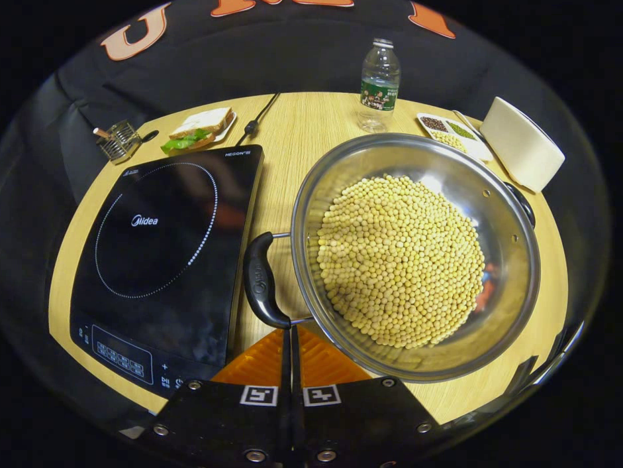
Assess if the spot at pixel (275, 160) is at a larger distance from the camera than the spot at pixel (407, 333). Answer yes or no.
yes
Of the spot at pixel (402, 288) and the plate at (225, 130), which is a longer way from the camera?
the plate at (225, 130)
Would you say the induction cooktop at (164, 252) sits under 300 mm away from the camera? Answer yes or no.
yes
